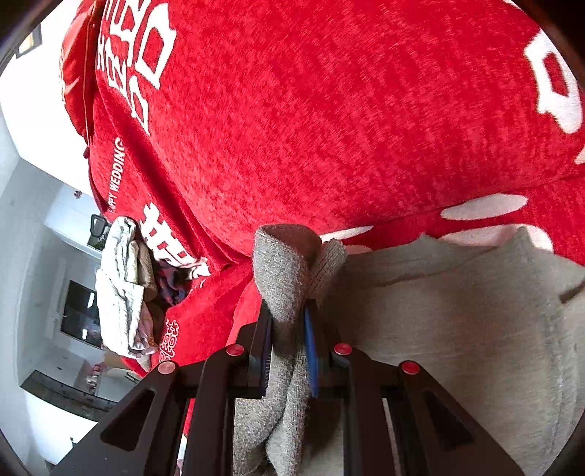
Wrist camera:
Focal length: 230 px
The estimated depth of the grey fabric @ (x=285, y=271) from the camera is 0.104 meters.
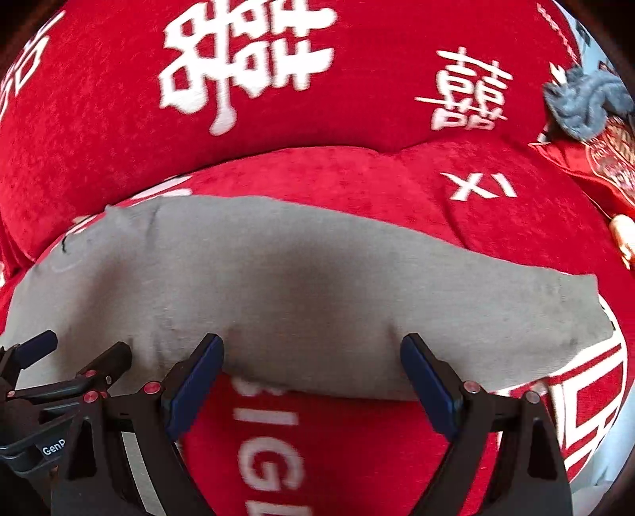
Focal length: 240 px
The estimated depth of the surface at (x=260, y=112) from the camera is 0.223 meters.
